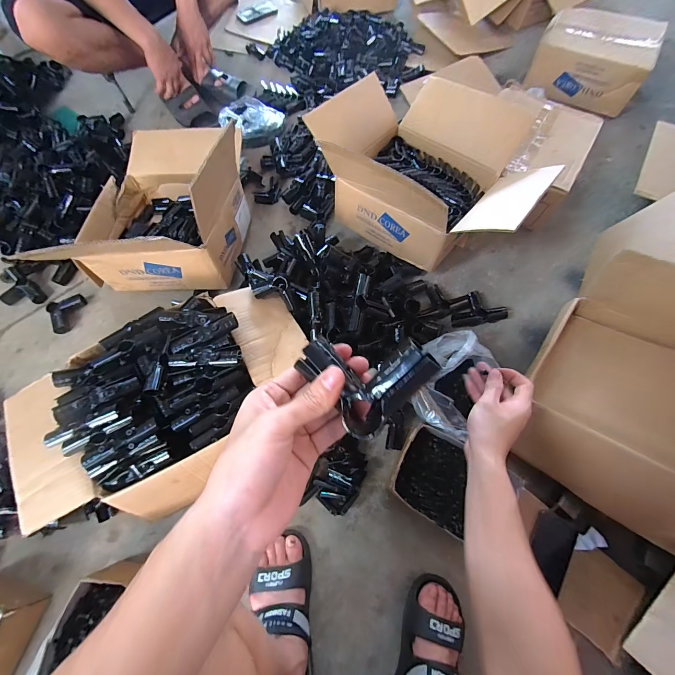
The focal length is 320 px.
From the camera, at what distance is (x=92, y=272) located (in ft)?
2.682

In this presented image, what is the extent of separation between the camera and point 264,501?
0.213 meters

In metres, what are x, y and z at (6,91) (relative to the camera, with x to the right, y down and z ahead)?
(-1.108, -0.823, 1.087)

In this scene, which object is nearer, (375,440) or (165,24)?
(375,440)

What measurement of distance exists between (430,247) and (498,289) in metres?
0.247

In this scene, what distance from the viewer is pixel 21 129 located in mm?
997

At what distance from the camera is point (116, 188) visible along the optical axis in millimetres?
845

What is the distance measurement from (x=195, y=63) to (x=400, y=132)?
2.452 ft

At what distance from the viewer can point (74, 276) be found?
886 millimetres

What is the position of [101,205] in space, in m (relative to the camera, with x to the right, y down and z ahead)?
(-0.589, -0.330, 0.811)

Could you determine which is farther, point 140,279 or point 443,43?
point 443,43

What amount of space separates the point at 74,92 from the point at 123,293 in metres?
0.933

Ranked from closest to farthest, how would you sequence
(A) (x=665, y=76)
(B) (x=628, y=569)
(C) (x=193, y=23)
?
(B) (x=628, y=569) < (C) (x=193, y=23) < (A) (x=665, y=76)

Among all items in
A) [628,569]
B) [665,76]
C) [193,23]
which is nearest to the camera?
[628,569]

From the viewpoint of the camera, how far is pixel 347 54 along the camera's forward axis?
117.1 cm

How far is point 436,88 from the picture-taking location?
82.6 cm

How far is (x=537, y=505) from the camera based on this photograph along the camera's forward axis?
65.0 centimetres

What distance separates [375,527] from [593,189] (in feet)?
3.879

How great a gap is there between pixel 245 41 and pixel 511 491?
1.717 metres

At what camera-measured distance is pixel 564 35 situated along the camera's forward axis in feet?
3.649

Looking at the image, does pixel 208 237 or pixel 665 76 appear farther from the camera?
pixel 665 76

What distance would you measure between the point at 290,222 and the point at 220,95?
562 mm

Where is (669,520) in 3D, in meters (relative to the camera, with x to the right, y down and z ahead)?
(0.524, 0.288, 0.512)
